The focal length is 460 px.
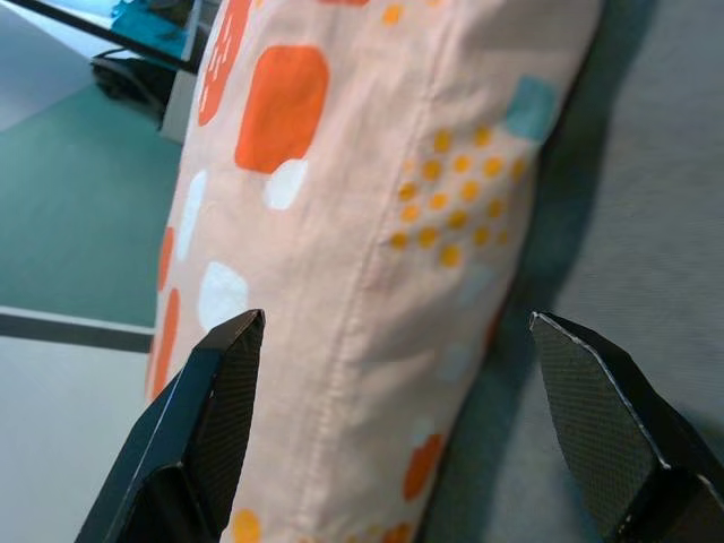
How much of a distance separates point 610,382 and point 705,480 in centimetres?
1.9

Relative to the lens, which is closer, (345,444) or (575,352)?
(575,352)

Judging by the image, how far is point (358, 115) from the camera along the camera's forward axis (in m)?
0.17

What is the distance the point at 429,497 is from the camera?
0.20 meters

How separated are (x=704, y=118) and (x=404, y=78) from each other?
0.10 meters

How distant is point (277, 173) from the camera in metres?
0.20

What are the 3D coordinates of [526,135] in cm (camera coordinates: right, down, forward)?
(6.0, -4.8, 16.9)

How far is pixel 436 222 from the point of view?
163mm

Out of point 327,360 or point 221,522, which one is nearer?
point 221,522

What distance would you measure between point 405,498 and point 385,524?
1.3 centimetres

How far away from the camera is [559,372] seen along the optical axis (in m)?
0.10

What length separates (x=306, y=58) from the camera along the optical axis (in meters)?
0.19

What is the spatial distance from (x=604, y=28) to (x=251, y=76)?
158 millimetres

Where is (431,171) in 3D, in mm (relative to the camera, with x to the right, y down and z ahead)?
(24, -33, 162)

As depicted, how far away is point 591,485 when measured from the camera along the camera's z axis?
8.6cm

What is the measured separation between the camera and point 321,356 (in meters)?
0.17

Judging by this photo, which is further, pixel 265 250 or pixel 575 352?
pixel 265 250

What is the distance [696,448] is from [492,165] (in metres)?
0.12

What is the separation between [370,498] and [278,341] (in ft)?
0.24

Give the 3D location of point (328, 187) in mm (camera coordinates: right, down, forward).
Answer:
(-13, -30, 175)

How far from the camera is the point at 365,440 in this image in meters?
0.17
